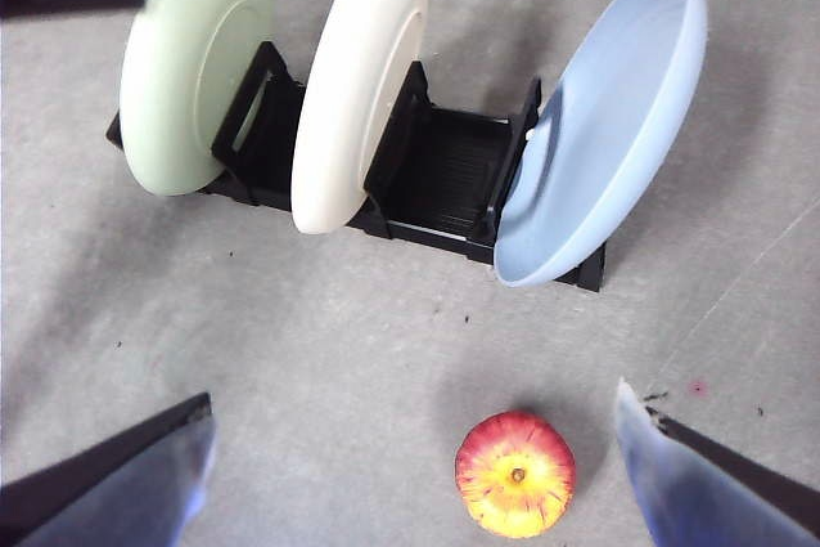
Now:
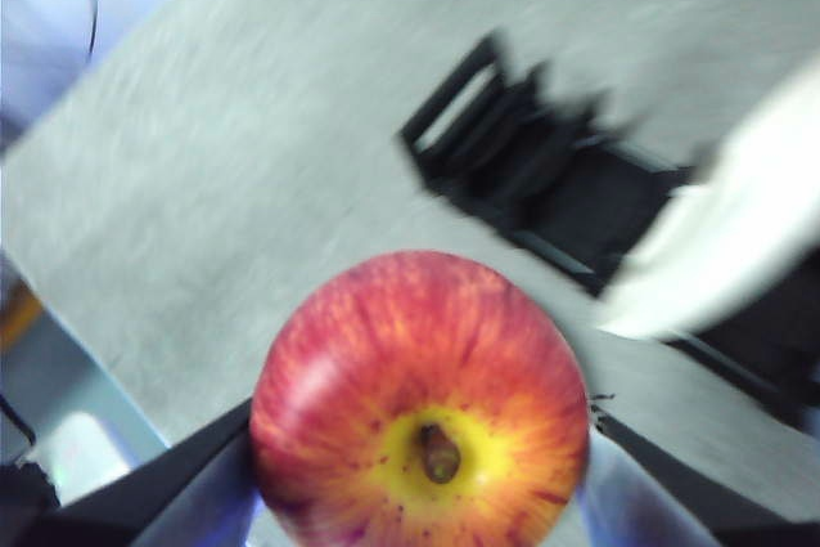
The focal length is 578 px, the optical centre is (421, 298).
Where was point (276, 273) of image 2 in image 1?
[49, 303]
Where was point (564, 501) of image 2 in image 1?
moved
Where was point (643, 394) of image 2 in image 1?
[382, 285]
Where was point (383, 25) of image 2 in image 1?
[96, 54]
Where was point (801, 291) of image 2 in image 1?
[476, 159]
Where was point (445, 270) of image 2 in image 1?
moved
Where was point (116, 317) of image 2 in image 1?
out of view
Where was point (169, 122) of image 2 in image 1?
out of view
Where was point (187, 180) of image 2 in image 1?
out of view
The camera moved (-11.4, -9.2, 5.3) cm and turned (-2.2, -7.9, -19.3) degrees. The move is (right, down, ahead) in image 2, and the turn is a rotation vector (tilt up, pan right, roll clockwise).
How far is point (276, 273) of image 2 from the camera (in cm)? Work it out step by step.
Same point in image 1: (49, 303)
Lens distortion: small
With the camera's turn undone = (49, 303) rotated by (2.2, 7.9, 19.3) degrees = (172, 179)
Parallax in x = 172 − 276 = -104 px
Pixels from centre = 172 − 421 = -249 px
Depth = (focal length × move right − pixels from centre × move ahead) / parallax = (578 × (-11.4) − (-249) × 5.3) / (-104) = (-6589.2 − (-1319.7)) / (-104) = -5269.5 / (-104) = 50.7 cm
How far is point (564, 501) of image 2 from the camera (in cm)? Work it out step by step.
Same point in image 1: it moved, so can't triangulate
Depth by eye ≈ 11.5 cm
